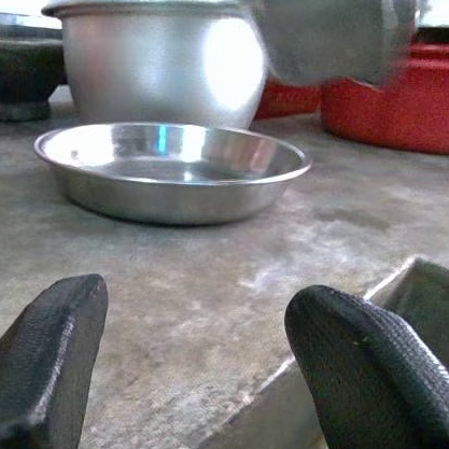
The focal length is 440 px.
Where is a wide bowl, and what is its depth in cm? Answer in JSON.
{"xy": [241, 167], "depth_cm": 31.6}
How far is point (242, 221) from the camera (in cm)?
24.7
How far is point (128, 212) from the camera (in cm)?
22.7
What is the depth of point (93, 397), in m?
0.119
